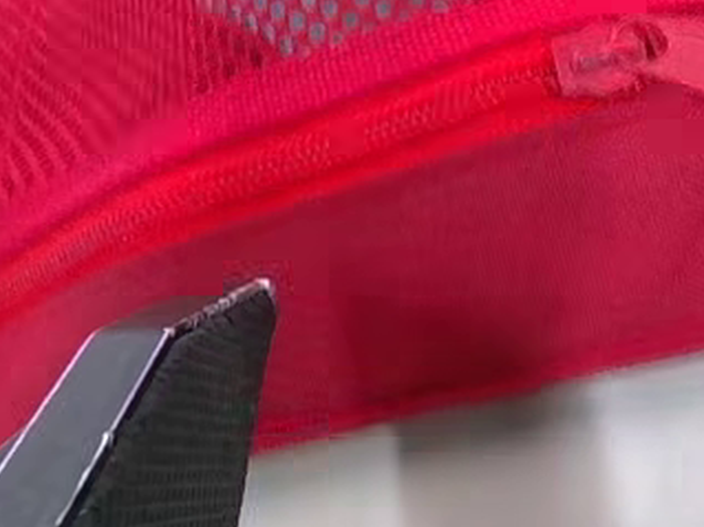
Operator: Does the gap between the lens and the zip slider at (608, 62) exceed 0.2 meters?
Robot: nope
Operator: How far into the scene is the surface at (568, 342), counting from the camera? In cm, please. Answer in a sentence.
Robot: The depth of the surface at (568, 342) is 10.8 centimeters.
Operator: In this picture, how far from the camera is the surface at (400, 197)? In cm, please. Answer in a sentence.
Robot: The surface at (400, 197) appears at a camera distance of 11.4 centimeters.
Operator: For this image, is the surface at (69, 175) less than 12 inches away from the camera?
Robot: yep
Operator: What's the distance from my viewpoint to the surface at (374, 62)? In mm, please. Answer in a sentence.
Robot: Along the camera's viewing axis, the surface at (374, 62) is 116 millimeters out.
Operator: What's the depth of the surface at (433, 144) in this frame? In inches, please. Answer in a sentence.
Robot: From the viewpoint of this photo, the surface at (433, 144) is 4.4 inches away.
